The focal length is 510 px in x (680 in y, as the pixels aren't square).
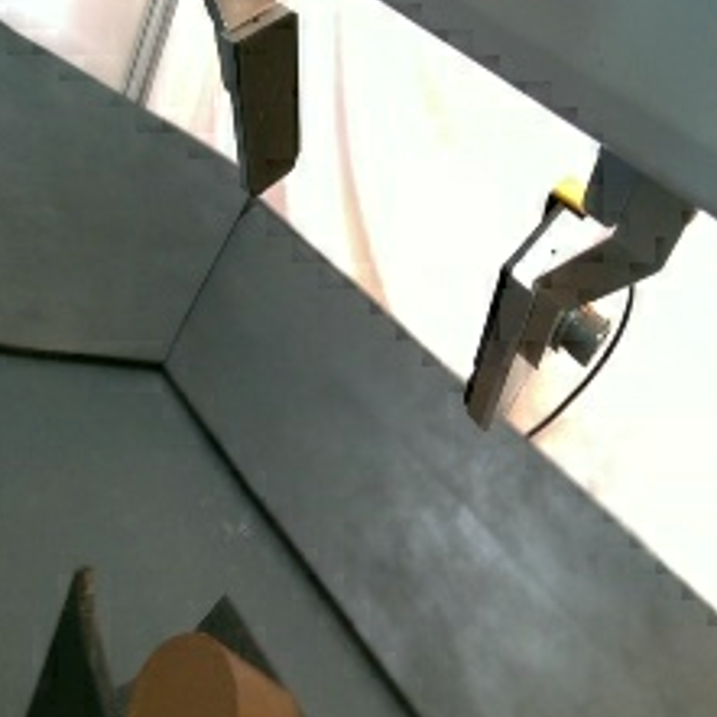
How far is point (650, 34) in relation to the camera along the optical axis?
0.222 ft

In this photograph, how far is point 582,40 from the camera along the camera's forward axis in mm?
73

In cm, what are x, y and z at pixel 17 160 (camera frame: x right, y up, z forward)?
(-28.1, 12.3, 40.4)

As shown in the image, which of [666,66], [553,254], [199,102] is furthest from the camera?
[199,102]

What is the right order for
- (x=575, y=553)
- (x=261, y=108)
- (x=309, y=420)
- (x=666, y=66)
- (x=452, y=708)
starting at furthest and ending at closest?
(x=309, y=420) → (x=575, y=553) → (x=452, y=708) → (x=261, y=108) → (x=666, y=66)

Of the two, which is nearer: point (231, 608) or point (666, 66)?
point (666, 66)

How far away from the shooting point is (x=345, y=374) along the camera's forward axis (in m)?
0.497

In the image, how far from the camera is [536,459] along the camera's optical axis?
45.0 cm

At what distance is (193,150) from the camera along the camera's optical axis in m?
0.574

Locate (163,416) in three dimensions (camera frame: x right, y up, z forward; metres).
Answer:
(-0.180, -0.040, 0.459)

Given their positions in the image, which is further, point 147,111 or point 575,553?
point 147,111

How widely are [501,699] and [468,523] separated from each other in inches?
3.97

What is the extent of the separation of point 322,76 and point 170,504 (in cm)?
52.5

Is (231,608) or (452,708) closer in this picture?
(231,608)

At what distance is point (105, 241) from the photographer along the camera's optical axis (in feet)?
1.528

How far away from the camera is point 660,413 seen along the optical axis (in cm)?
48.2

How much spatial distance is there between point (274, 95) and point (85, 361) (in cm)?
38.7

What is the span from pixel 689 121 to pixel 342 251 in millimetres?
617

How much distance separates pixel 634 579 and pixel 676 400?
0.151 m

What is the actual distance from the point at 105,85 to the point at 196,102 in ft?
1.284

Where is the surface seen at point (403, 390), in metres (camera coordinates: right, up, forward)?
(0.043, -0.023, 0.487)

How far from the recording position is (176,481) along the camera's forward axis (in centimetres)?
40.0

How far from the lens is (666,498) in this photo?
0.463 metres
